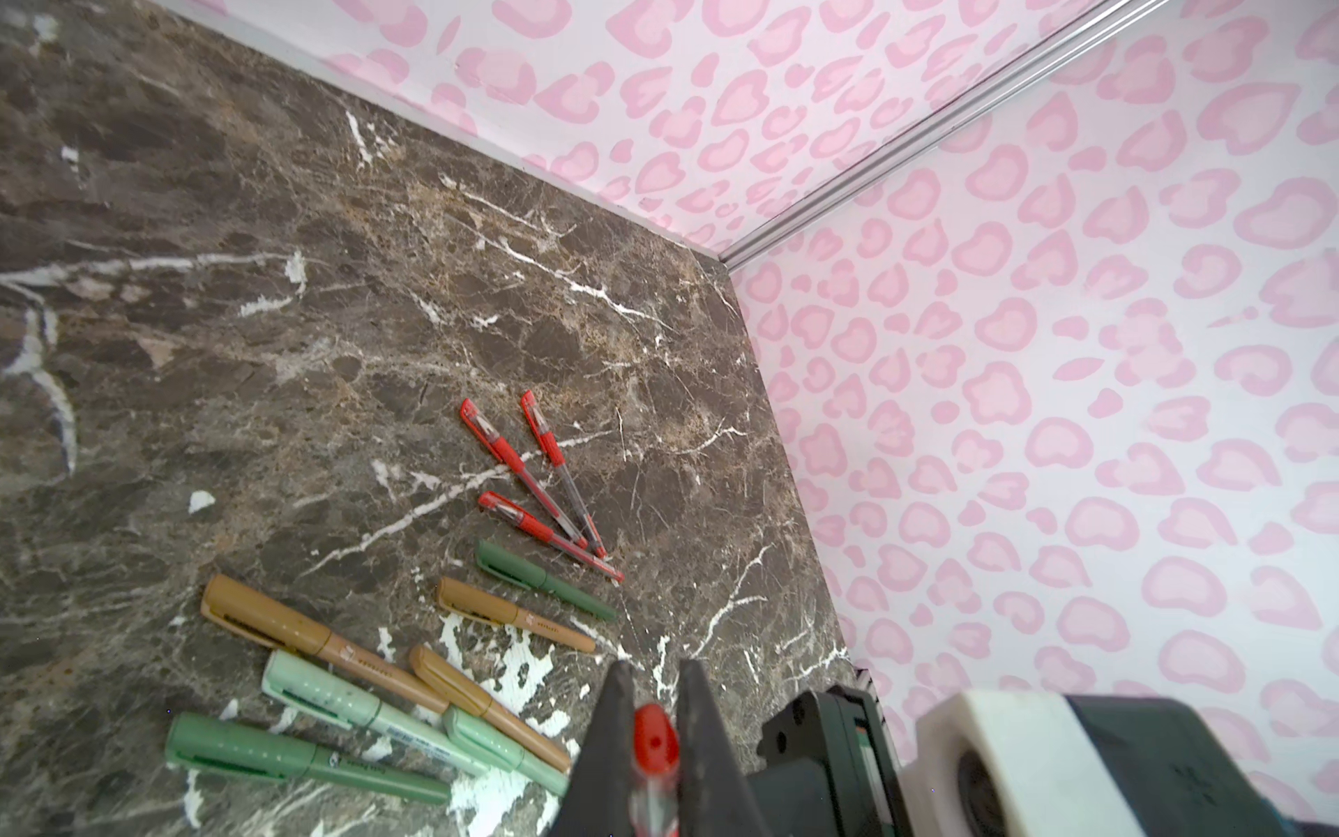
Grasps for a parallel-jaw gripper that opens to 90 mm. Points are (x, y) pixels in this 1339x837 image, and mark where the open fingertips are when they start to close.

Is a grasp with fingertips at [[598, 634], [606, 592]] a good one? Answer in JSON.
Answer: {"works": false, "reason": "off_balance"}

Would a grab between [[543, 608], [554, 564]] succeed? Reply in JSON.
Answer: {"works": true}

